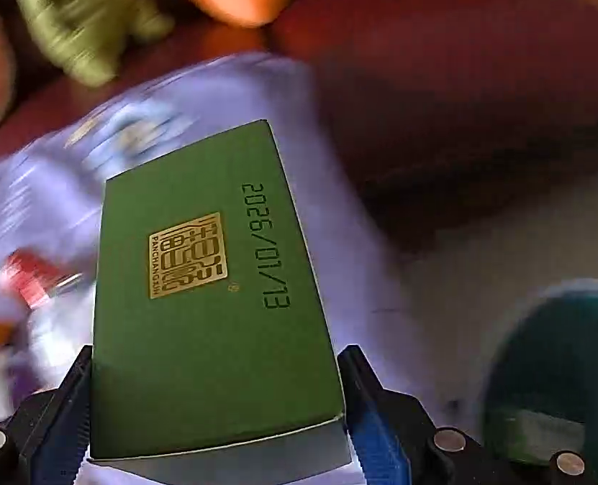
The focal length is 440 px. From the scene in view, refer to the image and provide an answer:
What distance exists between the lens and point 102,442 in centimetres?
8.5

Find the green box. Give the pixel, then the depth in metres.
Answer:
(206, 292), 0.100 metres

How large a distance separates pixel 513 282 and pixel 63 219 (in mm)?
780

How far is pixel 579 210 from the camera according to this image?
850 millimetres

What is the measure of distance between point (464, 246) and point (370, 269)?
24.60 inches

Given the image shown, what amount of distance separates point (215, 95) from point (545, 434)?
0.519 meters

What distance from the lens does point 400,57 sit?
0.589 meters

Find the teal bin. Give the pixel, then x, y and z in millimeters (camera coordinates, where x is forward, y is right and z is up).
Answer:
(588,398), at (388, 325, -165)

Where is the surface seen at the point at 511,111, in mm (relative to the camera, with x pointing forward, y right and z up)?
(563, 310, 183)

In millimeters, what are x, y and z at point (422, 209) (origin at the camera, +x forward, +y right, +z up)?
(701, 201, 53)

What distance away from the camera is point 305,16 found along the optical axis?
2.400 feet

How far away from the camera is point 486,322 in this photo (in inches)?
30.31

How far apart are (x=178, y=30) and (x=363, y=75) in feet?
1.443

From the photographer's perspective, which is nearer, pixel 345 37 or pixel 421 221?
pixel 345 37

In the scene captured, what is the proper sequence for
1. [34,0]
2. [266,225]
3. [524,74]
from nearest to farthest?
[266,225], [524,74], [34,0]

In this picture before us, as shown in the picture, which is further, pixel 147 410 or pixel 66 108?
pixel 66 108

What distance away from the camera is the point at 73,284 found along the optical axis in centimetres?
30.8

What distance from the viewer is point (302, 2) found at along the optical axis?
0.773m

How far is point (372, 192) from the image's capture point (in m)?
0.622
